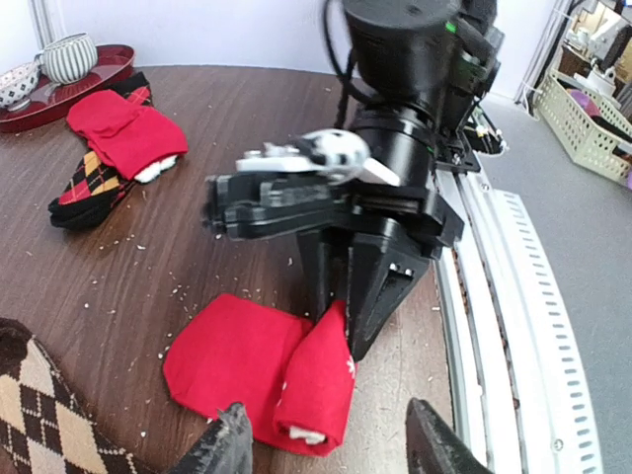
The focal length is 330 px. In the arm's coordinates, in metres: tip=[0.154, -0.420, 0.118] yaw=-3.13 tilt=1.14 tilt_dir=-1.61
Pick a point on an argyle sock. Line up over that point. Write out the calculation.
Argyle sock: pixel (73, 444)
Where the gripper would land: (312, 443)
Error right in the picture: about -0.145 m
Error up in the picture: about -0.025 m
Picture right, in the arm's axes = (cos(yaw), sin(yaw)) = (cos(-3.13), sin(-3.13)) = (-1.000, -0.012)
Picture up, in the arm's axes = (-sin(yaw), cos(yaw)) = (0.012, -1.000)
Move = error right * picture right + error up * picture up = -0.145 * (-1.000, -0.012) + (-0.025) * (0.012, -1.000) = (0.145, 0.027) m
Target = tip + move = (0.154, -0.420) + (0.145, 0.027) = (0.299, -0.393) m
Distance to move = sqrt(0.145^2 + 0.027^2) = 0.147 m
Lined up to begin with (within 0.02 m)? 0.147 >= 0.02, so no
